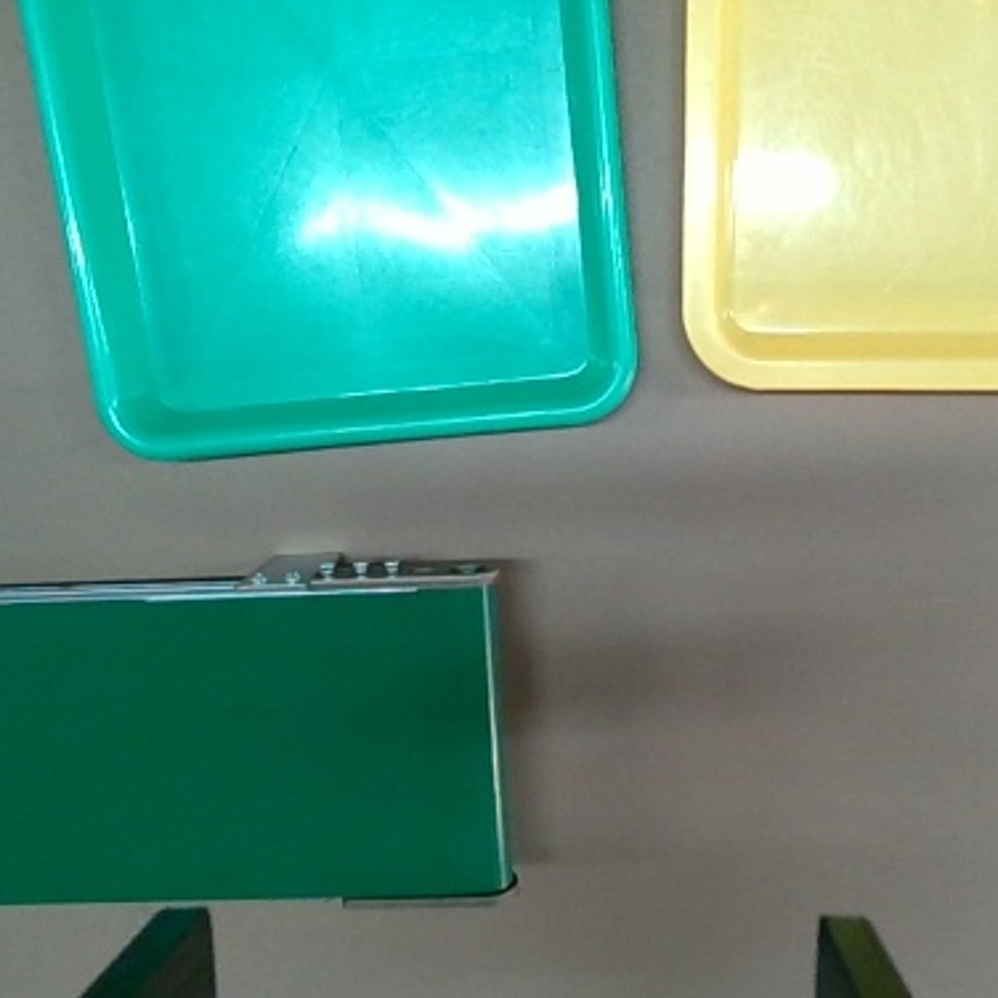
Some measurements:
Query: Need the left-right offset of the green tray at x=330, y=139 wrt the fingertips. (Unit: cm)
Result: The sideways correction needed to align the end effector with the green tray at x=330, y=139 is 10.7 centimetres to the left.
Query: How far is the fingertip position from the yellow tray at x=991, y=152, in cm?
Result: The gap between the jaw tips and the yellow tray at x=991, y=152 is about 43.7 centimetres.
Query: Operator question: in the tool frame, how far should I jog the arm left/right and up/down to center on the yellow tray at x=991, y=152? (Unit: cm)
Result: In the gripper's own frame, pointing the fingers straight at the yellow tray at x=991, y=152 calls for a shift of 19.6 centimetres to the right and 21.3 centimetres up.
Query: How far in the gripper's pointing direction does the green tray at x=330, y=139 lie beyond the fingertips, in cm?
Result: Depth-wise, along the approach, the green tray at x=330, y=139 lies in front of the fingers by 33.6 centimetres.
